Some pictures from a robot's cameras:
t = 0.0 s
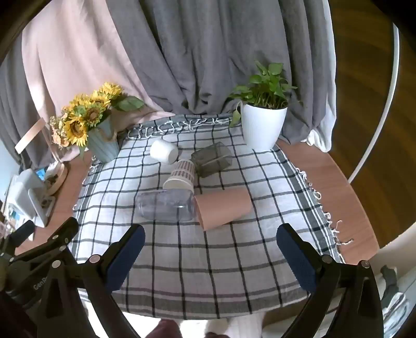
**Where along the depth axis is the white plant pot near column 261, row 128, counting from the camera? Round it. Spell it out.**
Forty-two centimetres.

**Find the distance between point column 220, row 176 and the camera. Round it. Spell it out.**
Forty-three centimetres.

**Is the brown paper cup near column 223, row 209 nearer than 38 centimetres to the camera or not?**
Yes.

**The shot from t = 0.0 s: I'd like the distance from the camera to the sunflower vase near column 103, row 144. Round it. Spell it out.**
Forty-five centimetres.

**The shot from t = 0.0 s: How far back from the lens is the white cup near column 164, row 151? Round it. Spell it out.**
Forty-four centimetres.

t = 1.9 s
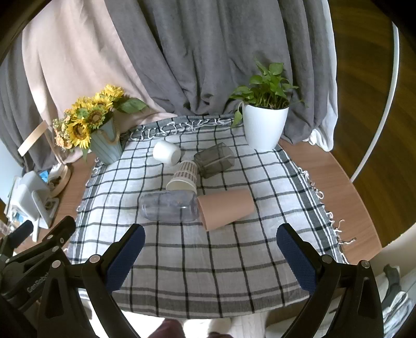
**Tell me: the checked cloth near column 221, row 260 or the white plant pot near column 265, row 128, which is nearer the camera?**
The checked cloth.

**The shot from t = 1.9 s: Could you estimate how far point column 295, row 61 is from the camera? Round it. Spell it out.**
Thirty-three centimetres.

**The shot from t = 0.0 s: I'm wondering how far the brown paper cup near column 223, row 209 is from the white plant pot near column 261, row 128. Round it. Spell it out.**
Twenty-six centimetres.

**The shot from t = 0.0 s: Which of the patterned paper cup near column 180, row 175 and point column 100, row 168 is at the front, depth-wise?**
The patterned paper cup near column 180, row 175.

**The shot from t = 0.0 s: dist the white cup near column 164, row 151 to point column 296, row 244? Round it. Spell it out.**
Forty-two centimetres.

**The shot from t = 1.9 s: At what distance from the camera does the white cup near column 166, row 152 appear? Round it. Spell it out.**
Forty-four centimetres.

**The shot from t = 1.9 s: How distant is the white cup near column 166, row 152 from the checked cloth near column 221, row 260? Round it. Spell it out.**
Thirty-two centimetres.

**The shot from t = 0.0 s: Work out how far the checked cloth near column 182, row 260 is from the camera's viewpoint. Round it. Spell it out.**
Twenty-nine centimetres.

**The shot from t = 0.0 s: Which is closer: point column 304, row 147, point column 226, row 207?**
Point column 226, row 207.

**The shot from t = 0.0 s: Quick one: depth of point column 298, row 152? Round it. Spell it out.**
Forty-eight centimetres.

